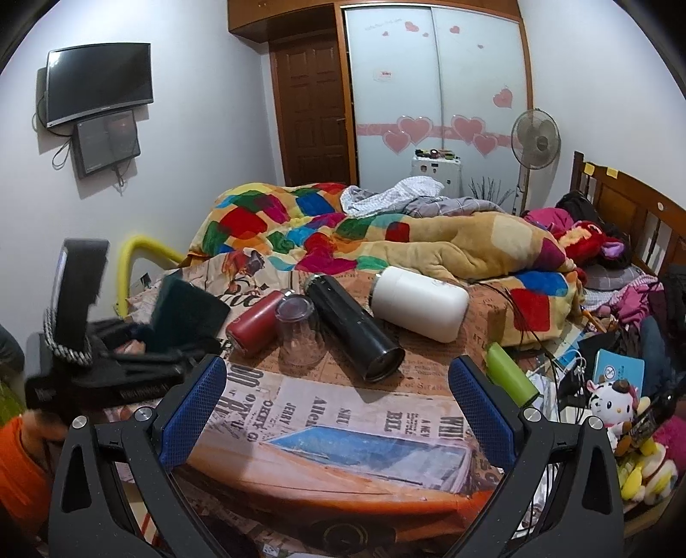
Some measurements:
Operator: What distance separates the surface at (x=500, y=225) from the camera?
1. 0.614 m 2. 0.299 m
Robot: 1
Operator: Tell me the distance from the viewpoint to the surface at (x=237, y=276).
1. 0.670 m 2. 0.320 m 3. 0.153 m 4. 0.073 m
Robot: 1
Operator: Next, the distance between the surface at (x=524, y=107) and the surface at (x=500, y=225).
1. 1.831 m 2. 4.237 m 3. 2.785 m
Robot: 1
